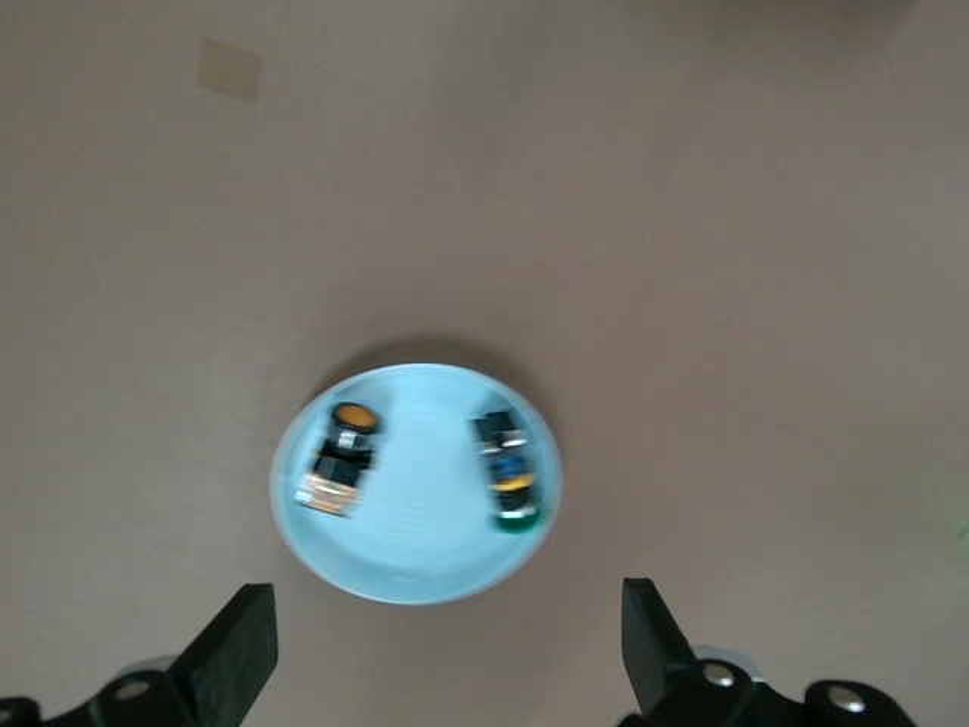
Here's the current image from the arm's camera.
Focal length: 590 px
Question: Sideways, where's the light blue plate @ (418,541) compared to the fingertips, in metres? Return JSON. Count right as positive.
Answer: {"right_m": -0.041}

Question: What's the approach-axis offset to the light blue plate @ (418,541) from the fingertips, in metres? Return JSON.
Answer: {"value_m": 0.252}

